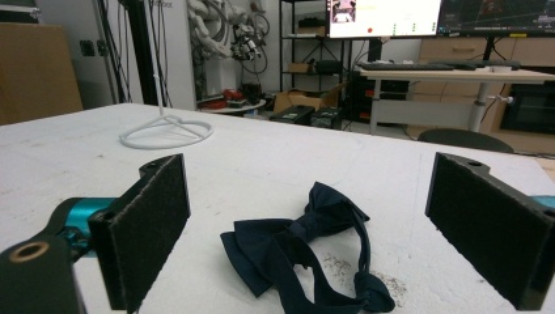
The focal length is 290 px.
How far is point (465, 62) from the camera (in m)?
1.588
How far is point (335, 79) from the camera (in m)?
3.253
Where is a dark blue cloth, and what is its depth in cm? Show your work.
Location: (266, 246)
Edge pixels: (254, 295), (367, 239)
Size in pixels = sqrt((367 - 254)^2 + (295 - 239)^2) = 126 px
True size ≈ 7.5 cm
Depth = focal length * true size / size in pixels = 290 * 7.5 / 126 = 17.3 cm
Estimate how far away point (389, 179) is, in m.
0.298
